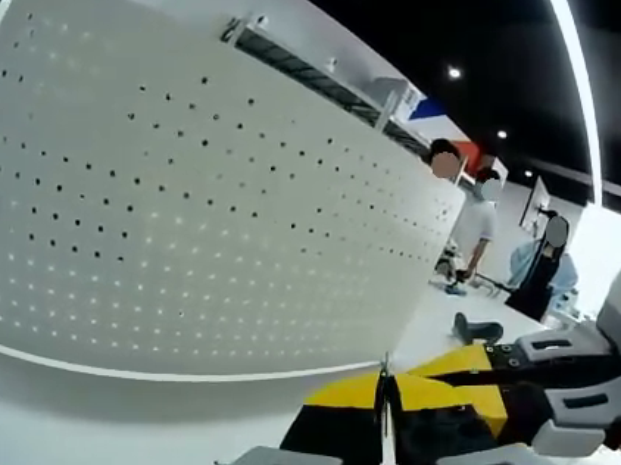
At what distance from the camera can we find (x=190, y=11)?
1.932m

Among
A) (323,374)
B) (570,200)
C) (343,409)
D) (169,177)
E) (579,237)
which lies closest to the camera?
(343,409)

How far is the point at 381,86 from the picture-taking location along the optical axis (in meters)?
2.887

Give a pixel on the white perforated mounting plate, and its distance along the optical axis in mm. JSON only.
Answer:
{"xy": [197, 206], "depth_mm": 289}

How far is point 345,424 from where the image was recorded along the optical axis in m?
0.069

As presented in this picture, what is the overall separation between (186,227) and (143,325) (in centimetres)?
12.2

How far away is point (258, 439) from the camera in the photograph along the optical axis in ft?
0.978

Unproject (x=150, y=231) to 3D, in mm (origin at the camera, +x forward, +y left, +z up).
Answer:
(273, 156, 0)

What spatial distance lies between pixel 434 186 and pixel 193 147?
0.359 metres

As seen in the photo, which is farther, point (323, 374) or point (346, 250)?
point (323, 374)

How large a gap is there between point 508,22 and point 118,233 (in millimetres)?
2950

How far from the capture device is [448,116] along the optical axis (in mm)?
3944

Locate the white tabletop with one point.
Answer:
(80, 456)

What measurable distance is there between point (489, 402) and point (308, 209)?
0.286 meters

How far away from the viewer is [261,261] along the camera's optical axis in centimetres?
34.8

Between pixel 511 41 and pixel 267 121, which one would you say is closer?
pixel 267 121

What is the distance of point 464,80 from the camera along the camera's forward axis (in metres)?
3.123

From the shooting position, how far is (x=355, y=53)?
287.5cm

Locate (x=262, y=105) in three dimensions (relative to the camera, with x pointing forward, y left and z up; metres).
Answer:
(0.283, 0.051, 0.121)
